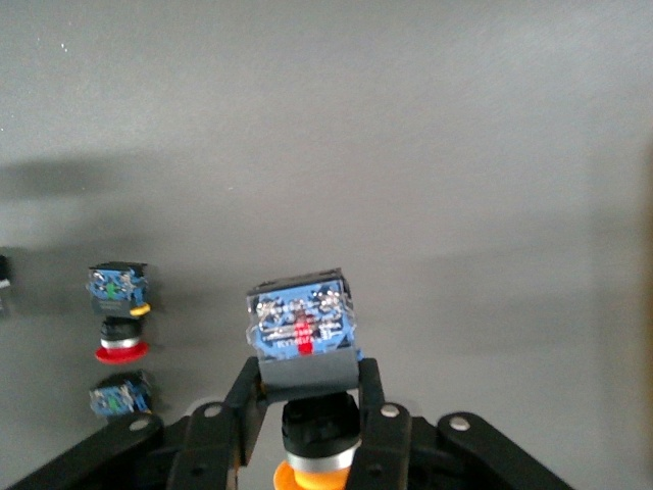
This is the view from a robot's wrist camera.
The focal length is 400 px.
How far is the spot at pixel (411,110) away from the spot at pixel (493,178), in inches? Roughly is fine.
3
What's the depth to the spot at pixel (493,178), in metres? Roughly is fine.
0.30
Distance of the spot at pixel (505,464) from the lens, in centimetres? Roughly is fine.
9
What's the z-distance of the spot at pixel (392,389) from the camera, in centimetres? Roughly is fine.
34
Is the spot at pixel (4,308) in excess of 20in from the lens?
Nope
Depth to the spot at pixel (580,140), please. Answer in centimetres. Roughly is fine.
29
